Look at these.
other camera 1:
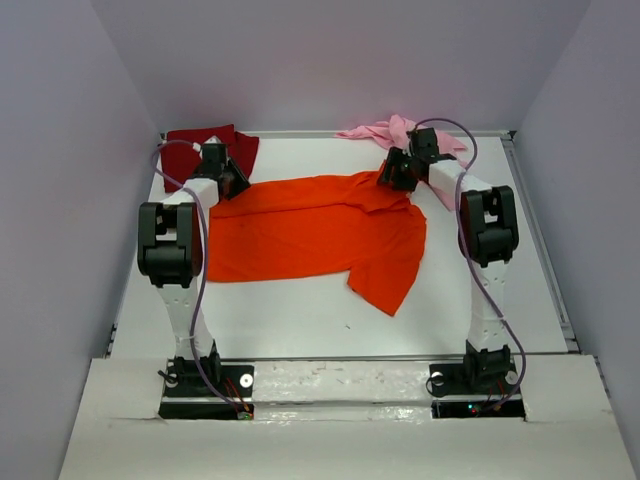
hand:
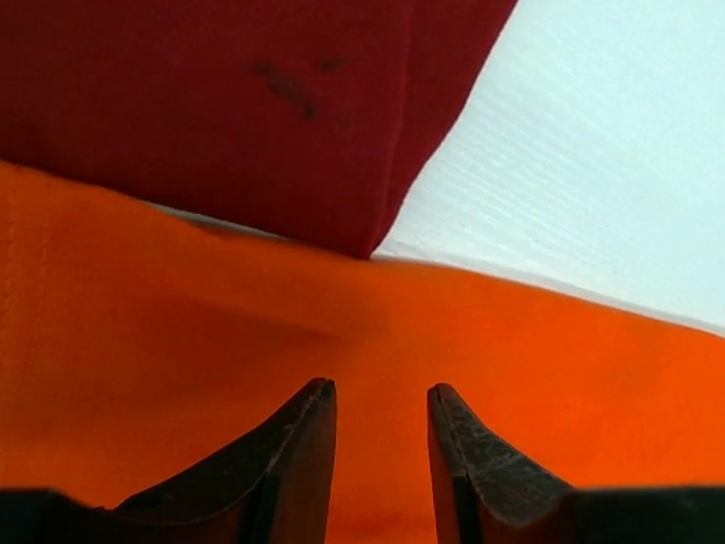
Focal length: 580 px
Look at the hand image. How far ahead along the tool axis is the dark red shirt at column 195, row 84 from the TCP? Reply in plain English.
4.6cm forward.
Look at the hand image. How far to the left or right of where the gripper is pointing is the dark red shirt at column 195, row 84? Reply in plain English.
4.3cm left to line up with the dark red shirt at column 195, row 84.
